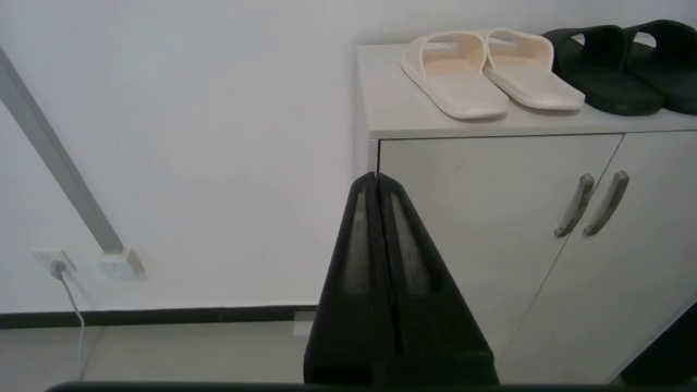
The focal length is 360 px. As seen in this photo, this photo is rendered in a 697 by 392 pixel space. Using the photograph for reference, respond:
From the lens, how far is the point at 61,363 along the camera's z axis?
0.810 metres

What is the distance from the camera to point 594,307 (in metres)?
0.494

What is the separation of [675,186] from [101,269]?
0.962m

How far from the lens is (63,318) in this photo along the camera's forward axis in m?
0.845

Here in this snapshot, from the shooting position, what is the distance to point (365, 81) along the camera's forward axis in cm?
38.4

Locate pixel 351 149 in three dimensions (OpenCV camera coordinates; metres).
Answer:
(0.011, -0.084, 0.591)

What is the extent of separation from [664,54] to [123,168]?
76.6cm

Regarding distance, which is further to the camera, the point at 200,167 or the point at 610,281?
the point at 200,167

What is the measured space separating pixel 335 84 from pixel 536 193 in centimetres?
31.8

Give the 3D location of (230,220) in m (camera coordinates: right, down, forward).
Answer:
(-0.220, 0.039, 0.682)

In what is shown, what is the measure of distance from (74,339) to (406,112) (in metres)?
0.973

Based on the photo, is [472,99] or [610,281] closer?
[472,99]

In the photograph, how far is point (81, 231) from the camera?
68.3 centimetres

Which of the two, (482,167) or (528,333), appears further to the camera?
(528,333)

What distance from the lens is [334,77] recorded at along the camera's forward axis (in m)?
0.525

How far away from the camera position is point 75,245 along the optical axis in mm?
706

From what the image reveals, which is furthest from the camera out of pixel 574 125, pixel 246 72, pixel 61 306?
pixel 61 306

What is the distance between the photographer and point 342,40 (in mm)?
499

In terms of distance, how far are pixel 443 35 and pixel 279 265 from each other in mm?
560

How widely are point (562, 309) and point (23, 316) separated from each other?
113.6 centimetres

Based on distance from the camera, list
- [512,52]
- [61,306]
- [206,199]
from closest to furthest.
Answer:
[512,52]
[206,199]
[61,306]

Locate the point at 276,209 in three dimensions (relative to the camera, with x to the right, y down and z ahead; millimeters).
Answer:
(-129, 18, 668)

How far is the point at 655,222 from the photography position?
391 millimetres
